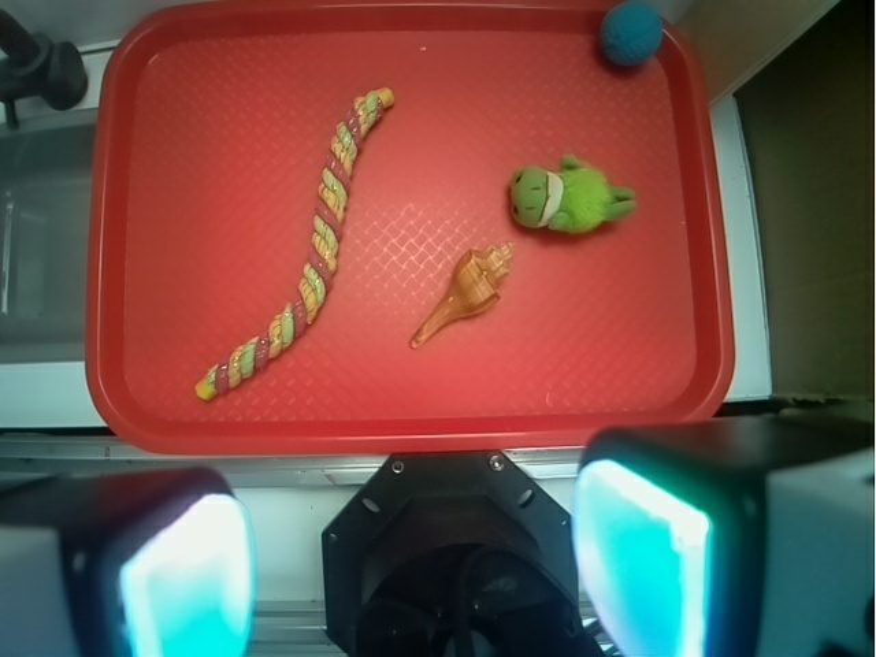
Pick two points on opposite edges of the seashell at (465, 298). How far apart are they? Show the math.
Physical span ≈ 2.6 cm
Edges: (448, 288), (484, 310)
Span in the image = √((484 − 448)² + (310 − 288)²) = 42 px
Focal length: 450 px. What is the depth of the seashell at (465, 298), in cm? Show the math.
Depth = focal length × physical span / span in the image = 450 × 2.6 / 42 = 27.9 cm
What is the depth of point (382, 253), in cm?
29.3
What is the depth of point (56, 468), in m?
0.28
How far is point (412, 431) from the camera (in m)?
0.28
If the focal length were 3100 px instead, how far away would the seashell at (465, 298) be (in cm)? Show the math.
Depth = focal length × physical span / span in the image = 3100 × 2.6 / 42 = 191.9 cm
